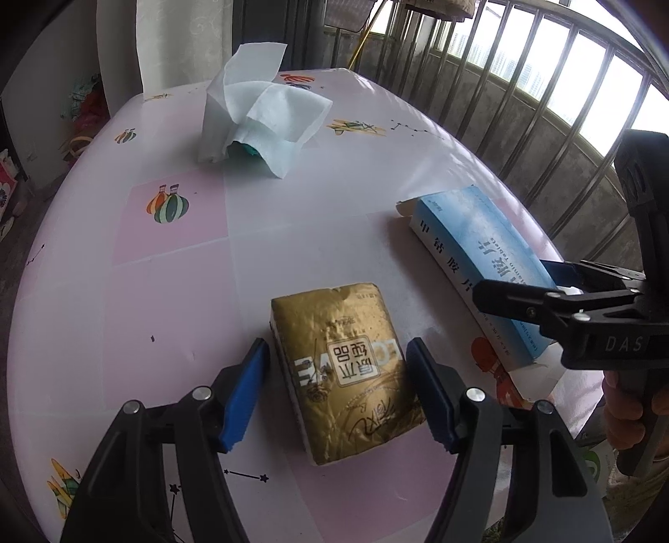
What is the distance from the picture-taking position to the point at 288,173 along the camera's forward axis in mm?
209

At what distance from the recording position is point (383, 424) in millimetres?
88

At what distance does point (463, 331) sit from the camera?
0.493 ft

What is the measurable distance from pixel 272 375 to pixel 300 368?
37 mm

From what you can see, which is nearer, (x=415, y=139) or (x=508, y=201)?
(x=508, y=201)

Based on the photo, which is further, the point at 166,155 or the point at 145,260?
the point at 166,155

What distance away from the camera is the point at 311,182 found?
0.205 m

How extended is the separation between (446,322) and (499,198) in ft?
0.646

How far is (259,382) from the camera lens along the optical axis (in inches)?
3.98

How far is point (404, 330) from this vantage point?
0.146m

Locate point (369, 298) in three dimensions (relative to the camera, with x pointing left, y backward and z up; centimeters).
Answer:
(-1.6, -11.2, -0.8)

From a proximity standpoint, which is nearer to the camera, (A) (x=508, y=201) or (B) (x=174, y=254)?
(B) (x=174, y=254)

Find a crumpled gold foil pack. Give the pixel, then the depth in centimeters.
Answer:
(347, 372), 9.4 centimeters

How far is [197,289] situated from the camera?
140 mm

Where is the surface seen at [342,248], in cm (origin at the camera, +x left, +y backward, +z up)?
(-0.5, -17.2, 2.2)

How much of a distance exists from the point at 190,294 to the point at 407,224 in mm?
165

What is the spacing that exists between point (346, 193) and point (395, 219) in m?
0.046

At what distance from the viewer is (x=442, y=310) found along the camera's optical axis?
0.157m
